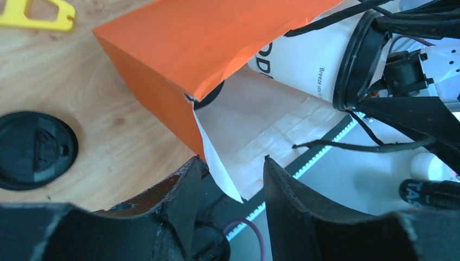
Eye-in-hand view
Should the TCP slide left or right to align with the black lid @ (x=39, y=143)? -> My answer: left.
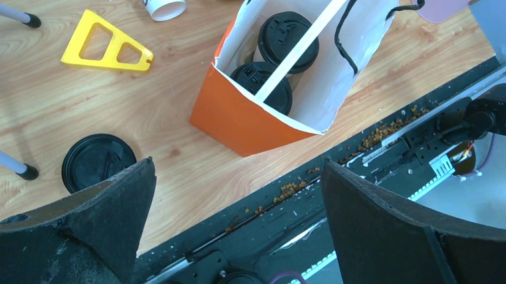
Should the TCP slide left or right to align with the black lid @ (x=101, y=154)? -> My answer: left.
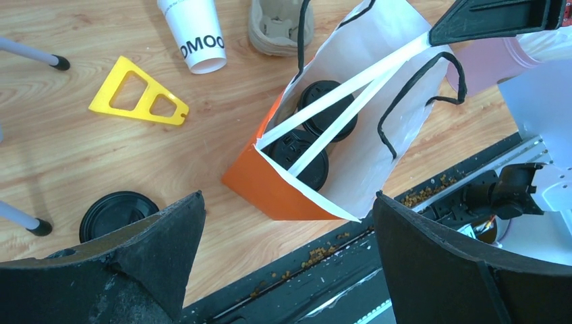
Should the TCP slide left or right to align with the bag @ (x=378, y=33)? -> My answer: right.
